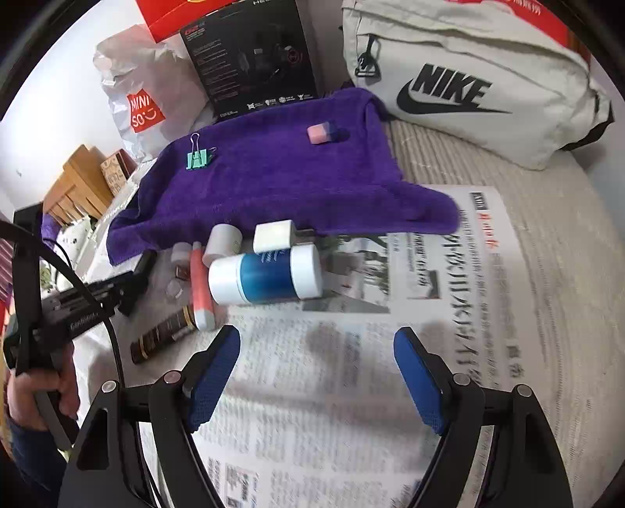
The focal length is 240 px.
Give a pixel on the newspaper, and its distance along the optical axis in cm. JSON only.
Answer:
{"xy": [351, 390], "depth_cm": 12.9}

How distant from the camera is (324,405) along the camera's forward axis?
0.126 metres

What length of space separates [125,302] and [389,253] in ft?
0.841

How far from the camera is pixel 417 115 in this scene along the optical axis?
24.2 centimetres

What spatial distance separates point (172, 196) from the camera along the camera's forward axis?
281 millimetres

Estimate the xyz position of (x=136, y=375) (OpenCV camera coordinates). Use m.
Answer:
(-0.163, 0.099, 0.154)

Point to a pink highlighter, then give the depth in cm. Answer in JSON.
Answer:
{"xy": [200, 289], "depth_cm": 17.5}

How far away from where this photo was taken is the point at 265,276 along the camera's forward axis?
149 millimetres

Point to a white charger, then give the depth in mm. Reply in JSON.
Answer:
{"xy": [272, 235], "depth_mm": 175}

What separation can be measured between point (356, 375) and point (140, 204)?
332 millimetres

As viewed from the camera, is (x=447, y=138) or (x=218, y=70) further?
(x=218, y=70)

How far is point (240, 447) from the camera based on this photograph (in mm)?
117

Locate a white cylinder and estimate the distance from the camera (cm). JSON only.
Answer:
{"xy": [221, 244], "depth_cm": 18.1}

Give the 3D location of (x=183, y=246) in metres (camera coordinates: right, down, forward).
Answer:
(-0.125, -0.018, 0.200)

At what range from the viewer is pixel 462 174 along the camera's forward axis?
0.681 feet

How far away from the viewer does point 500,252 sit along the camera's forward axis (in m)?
0.149

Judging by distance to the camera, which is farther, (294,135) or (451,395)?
(294,135)

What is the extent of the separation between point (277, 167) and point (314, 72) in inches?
8.95

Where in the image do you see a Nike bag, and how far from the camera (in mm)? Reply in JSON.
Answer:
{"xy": [468, 86], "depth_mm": 169}

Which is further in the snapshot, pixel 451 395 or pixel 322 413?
pixel 322 413

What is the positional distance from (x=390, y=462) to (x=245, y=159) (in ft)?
1.110

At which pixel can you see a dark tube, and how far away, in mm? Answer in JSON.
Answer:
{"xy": [164, 330], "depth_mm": 165}

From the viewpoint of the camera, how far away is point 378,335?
146mm
